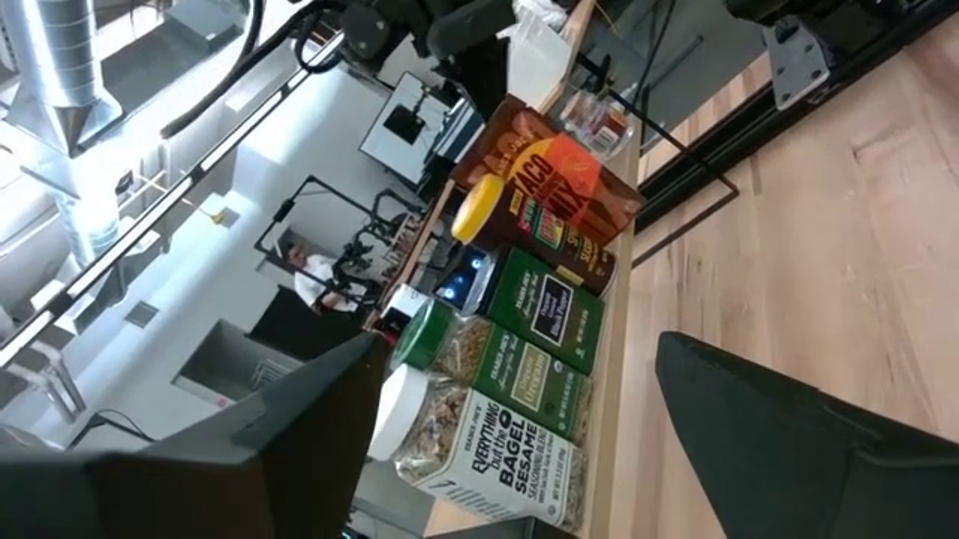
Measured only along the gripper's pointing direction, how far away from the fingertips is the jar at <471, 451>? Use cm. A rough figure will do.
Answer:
Roughly 8 cm
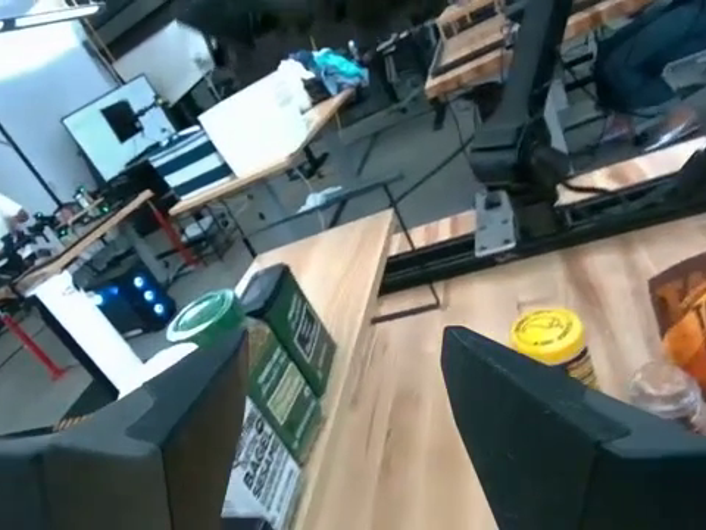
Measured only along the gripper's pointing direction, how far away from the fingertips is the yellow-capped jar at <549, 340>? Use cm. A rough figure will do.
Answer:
Roughly 19 cm
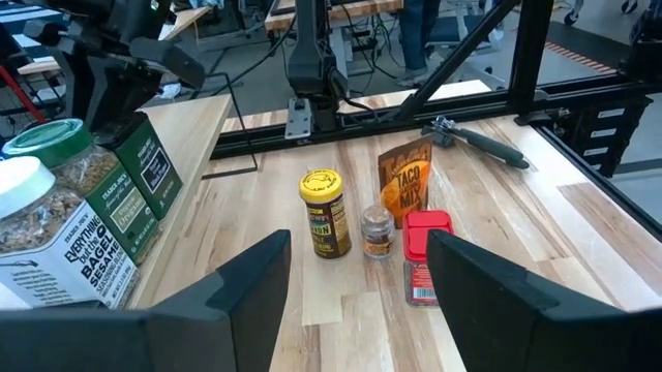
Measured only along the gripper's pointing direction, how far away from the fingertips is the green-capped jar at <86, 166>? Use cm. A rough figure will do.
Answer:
Roughly 11 cm
